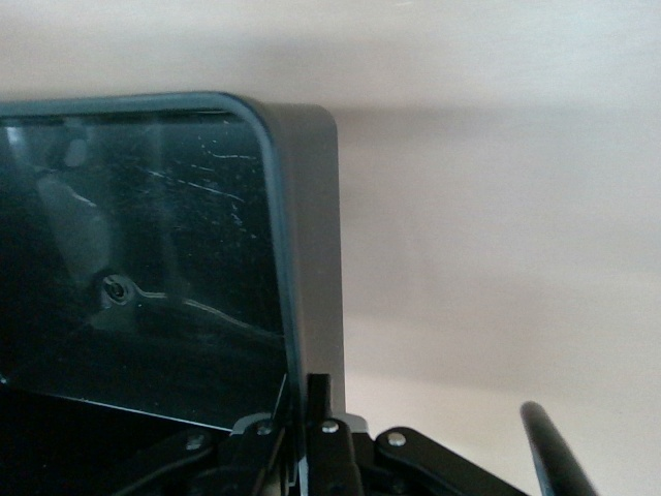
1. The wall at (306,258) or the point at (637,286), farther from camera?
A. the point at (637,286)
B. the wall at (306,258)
A.
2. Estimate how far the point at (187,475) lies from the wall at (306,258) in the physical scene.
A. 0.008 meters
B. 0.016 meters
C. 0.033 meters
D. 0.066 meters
D.
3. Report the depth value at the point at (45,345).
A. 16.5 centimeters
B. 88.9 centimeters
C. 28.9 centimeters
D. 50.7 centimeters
C.
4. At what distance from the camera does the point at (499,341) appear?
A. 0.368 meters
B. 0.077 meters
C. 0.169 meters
A.
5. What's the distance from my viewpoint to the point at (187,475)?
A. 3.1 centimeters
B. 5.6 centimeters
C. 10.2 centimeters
C.
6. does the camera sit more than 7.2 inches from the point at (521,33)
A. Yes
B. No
A.
